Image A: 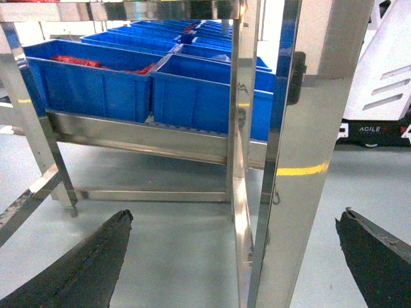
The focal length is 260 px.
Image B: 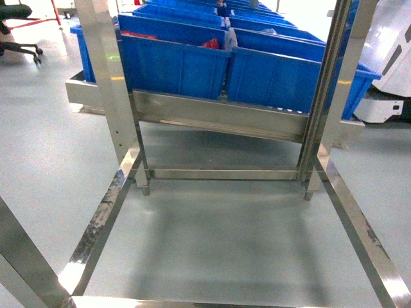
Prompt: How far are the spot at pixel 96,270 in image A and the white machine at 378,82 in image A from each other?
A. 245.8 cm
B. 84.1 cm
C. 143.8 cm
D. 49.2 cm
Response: C

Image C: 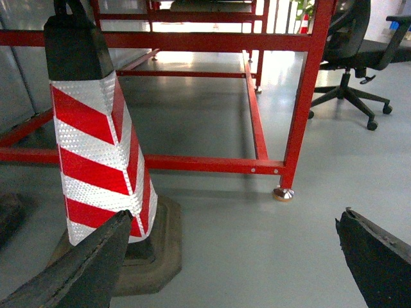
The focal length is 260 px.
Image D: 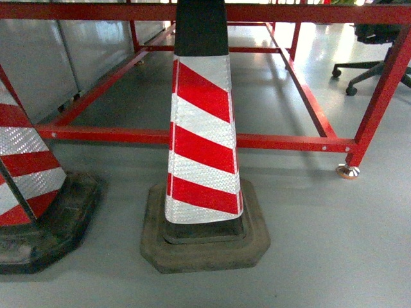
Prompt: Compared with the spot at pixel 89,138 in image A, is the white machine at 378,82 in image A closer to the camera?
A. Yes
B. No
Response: B

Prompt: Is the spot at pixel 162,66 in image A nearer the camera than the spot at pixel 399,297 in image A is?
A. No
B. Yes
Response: A

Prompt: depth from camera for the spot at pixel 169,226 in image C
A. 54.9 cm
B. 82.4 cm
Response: B

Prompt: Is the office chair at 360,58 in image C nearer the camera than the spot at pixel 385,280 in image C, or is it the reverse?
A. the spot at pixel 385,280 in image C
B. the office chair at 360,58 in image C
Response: A

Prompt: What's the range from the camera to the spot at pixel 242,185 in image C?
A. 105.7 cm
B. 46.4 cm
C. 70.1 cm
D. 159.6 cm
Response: A

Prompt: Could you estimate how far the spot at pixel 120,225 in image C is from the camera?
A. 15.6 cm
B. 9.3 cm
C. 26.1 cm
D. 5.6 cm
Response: B

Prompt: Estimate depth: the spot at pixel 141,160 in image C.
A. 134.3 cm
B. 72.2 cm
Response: B

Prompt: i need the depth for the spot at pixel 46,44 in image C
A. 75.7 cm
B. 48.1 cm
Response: B

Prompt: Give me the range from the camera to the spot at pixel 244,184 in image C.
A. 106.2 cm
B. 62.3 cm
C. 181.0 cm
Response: A

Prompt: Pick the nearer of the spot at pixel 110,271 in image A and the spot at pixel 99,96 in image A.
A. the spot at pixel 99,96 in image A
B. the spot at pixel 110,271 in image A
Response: B

